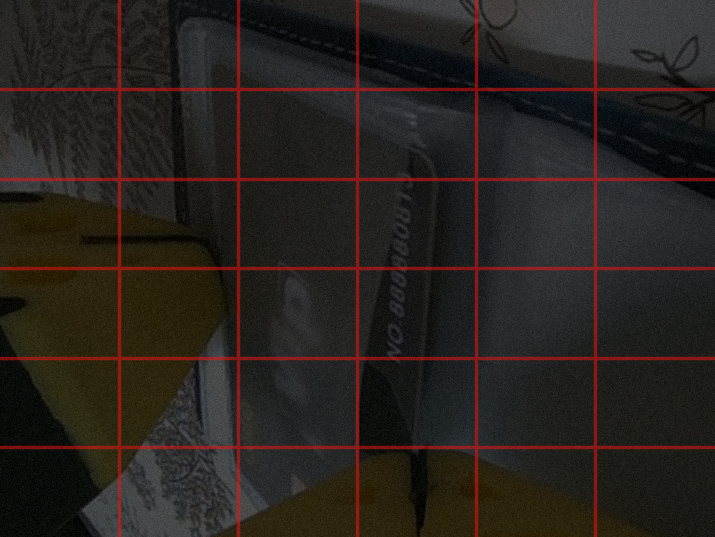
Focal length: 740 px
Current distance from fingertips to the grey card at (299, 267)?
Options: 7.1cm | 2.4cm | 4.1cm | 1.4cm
4.1cm
